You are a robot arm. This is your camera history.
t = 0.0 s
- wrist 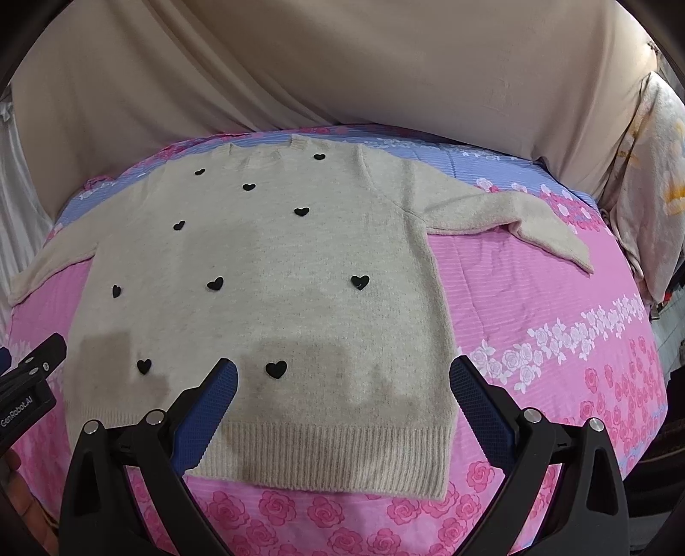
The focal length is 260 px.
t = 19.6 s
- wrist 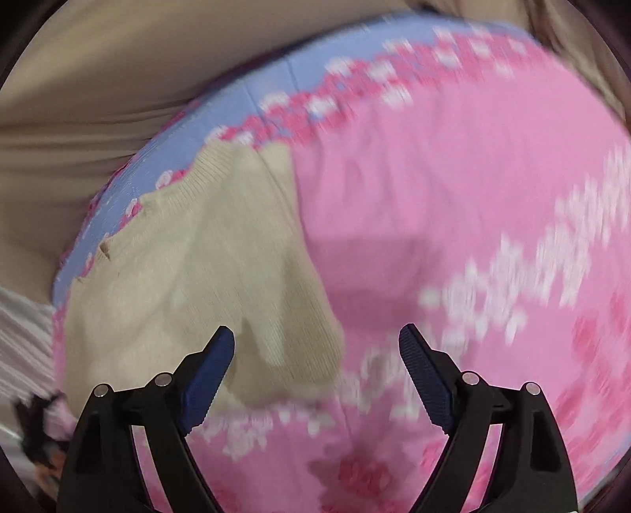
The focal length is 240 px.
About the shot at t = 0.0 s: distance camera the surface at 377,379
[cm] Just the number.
23.0
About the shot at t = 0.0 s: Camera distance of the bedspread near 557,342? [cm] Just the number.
26.1
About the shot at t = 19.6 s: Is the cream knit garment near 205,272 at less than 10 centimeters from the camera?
No.
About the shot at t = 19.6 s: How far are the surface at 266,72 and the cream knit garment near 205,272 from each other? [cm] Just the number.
27.4
